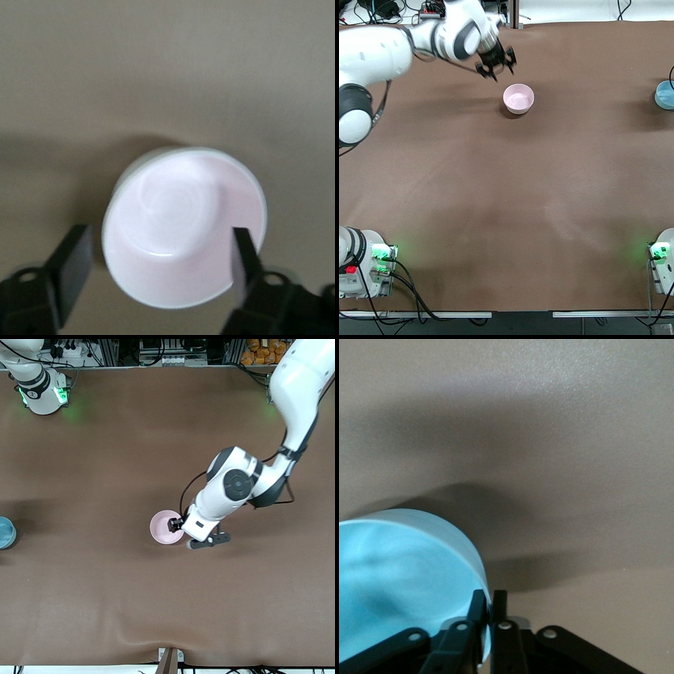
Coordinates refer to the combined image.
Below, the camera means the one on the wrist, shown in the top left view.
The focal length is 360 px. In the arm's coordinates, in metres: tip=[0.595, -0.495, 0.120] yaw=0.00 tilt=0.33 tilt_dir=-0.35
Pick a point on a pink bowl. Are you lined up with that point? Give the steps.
Pink bowl: at (180, 232)
Spot straight below the gripper: (123, 178)
Offset right in the image ≈ 0.041 m
Offset up in the image ≈ -0.047 m
Image right, in the arm's axes = (cos(yaw), sin(yaw)) = (cos(0.00), sin(0.00)) = (1.000, 0.000)
Image up, in the arm's axes = (-sin(yaw), cos(yaw)) = (0.000, 1.000)
Move = offset right * image right + offset up * image up = 0.041 * (1.000, 0.000) + (-0.047) * (0.000, 1.000) = (0.041, -0.047) m
New position = tip + move = (0.595, -0.495) + (0.041, -0.047) = (0.636, -0.542) m
Length of the move = sqrt(0.041^2 + (-0.047)^2) = 0.062 m
Lined up (within 0.02 m)? 0.062 >= 0.02, so no
